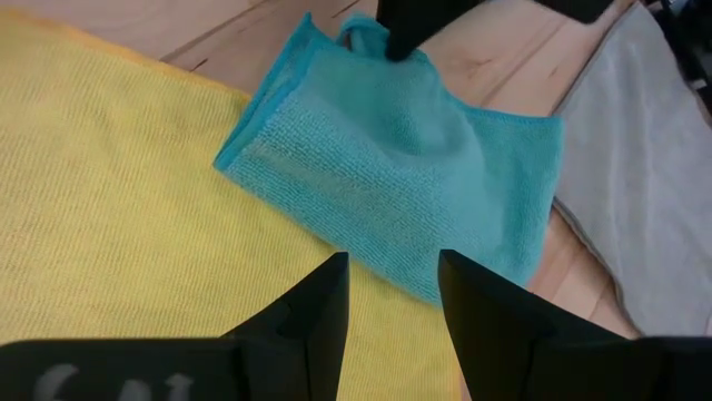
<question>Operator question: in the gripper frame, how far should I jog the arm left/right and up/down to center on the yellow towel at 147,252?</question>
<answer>4.6 in left; 1.1 in down.</answer>
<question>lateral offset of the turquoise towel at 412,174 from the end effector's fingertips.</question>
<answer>0.7 in right.</answer>
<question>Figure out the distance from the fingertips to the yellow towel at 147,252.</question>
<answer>Around 5.4 in.</answer>
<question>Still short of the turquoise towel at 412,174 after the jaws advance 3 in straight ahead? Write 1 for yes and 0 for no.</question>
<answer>1</answer>
